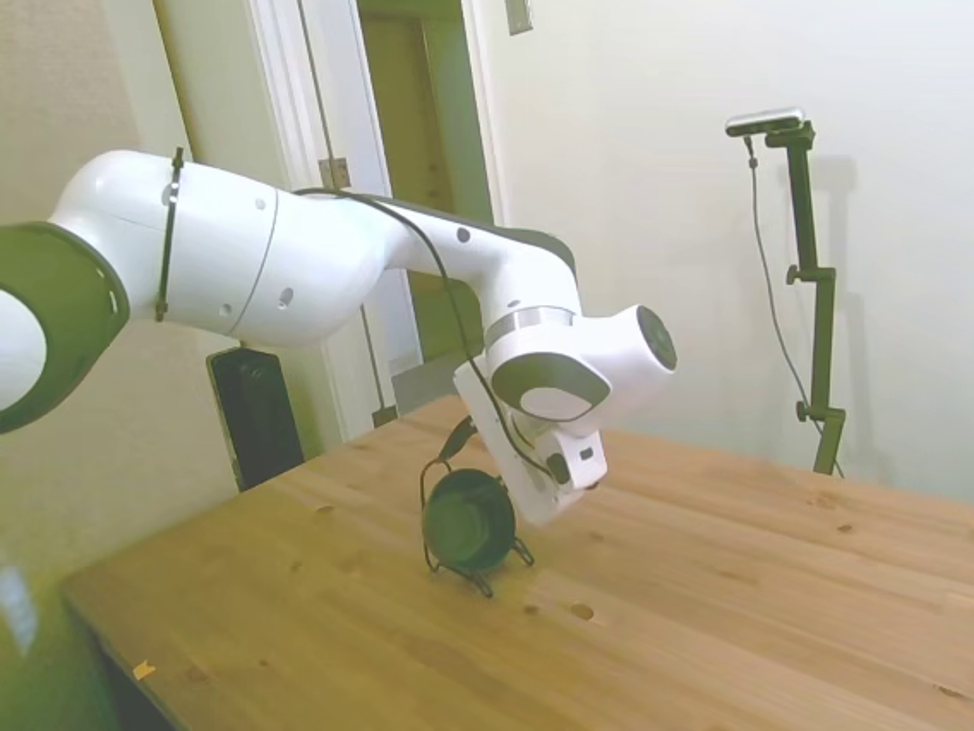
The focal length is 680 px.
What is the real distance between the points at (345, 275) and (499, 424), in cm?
33.1
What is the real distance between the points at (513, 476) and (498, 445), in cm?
3.8
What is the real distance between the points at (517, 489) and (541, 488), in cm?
3.2
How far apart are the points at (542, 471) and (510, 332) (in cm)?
18.8
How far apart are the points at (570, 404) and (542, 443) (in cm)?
10.3
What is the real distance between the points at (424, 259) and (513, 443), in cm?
24.4
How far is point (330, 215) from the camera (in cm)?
47.2
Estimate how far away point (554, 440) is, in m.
0.677
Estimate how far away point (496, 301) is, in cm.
61.4
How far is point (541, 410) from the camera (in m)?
0.605
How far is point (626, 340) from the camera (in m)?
0.603
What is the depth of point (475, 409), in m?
0.766
